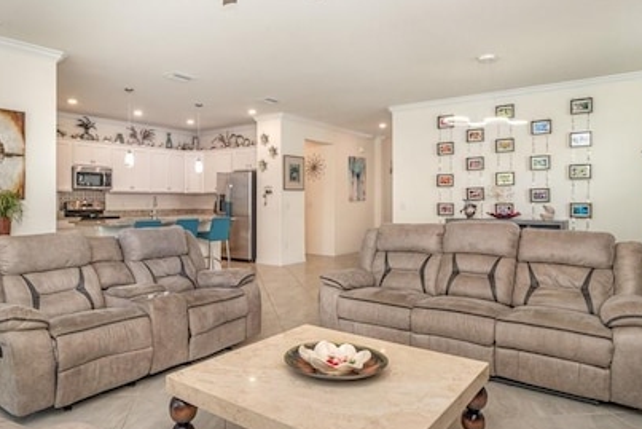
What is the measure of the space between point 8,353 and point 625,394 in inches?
132

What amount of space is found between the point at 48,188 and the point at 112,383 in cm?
262

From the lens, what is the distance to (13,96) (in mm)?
3978

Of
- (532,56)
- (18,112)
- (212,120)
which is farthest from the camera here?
(212,120)

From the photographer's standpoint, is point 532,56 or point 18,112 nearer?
point 18,112

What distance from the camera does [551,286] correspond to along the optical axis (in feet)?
11.0

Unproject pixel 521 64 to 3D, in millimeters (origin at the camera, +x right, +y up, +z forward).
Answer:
(2206, 1681, 5186)

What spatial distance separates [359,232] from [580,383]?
738 centimetres

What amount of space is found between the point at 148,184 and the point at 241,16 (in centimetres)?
527

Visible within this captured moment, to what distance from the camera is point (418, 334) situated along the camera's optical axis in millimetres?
3288

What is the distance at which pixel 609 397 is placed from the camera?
2708mm

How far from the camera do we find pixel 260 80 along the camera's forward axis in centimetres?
548

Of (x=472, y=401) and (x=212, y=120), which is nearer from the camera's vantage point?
(x=472, y=401)

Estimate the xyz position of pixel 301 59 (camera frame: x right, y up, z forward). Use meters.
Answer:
(-0.23, 1.66, 4.73)

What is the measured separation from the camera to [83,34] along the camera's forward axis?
3794 millimetres

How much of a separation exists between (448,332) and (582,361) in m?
0.76

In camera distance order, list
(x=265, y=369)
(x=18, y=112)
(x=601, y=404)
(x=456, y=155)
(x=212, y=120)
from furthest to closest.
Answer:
(x=212, y=120) → (x=456, y=155) → (x=18, y=112) → (x=601, y=404) → (x=265, y=369)

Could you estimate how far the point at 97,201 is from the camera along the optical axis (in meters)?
7.42

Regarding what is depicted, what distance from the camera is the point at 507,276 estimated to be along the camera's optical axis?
3480 mm

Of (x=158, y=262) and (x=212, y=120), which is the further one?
(x=212, y=120)

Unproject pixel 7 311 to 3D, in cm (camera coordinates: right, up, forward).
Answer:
(-171, -53, 227)

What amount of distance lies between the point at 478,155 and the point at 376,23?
3.47 meters

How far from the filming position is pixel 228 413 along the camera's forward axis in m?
1.71
